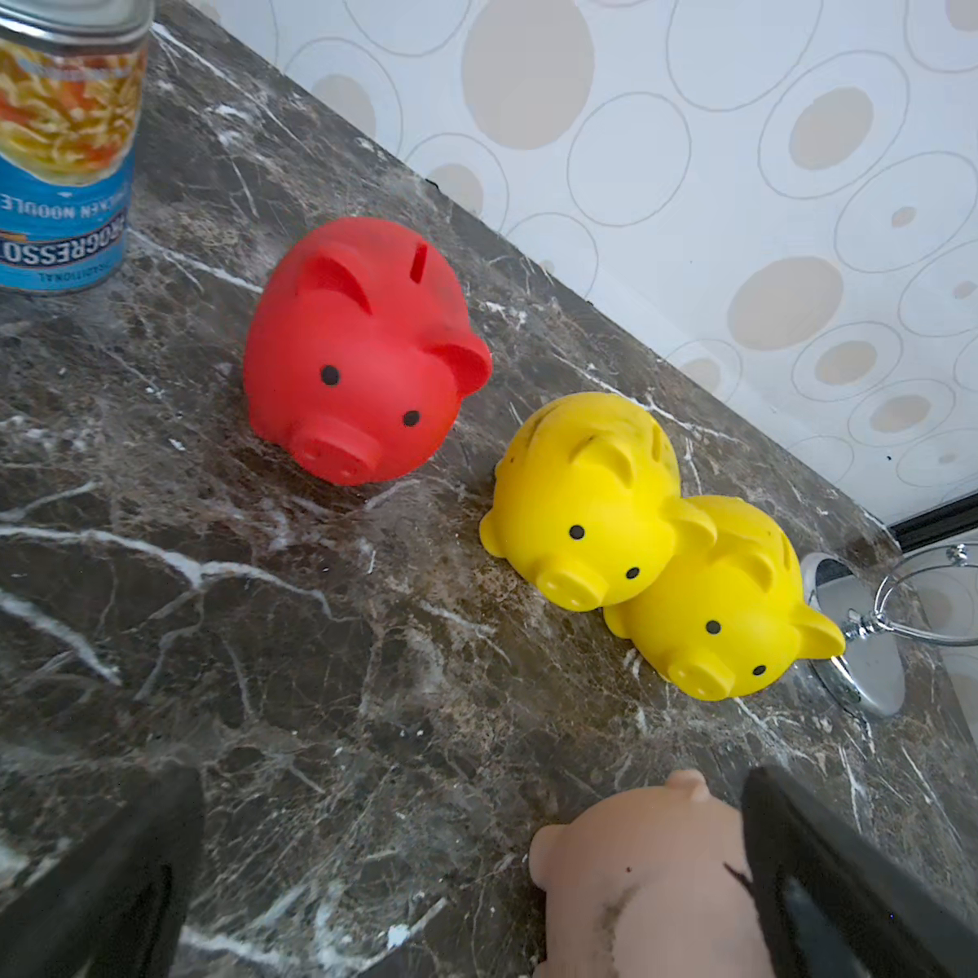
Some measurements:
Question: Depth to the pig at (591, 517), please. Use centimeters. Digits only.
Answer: 26.3

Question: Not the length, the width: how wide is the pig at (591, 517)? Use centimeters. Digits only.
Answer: 10.3

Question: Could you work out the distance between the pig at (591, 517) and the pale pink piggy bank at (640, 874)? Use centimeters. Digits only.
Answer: 13.5

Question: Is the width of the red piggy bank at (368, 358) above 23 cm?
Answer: No

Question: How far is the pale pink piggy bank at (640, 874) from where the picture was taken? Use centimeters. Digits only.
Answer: 20.2

